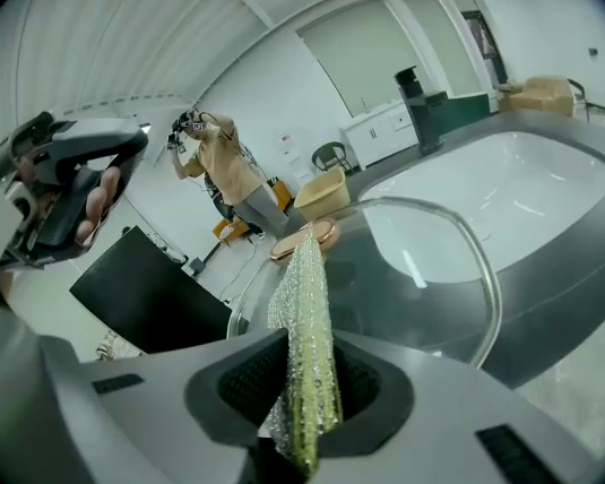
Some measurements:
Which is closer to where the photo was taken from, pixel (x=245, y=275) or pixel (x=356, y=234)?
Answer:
Pixel (x=356, y=234).
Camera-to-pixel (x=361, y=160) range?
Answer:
227 cm.
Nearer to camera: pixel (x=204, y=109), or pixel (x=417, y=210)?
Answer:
Pixel (x=417, y=210).
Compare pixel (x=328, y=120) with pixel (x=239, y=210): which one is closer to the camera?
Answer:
Pixel (x=239, y=210).
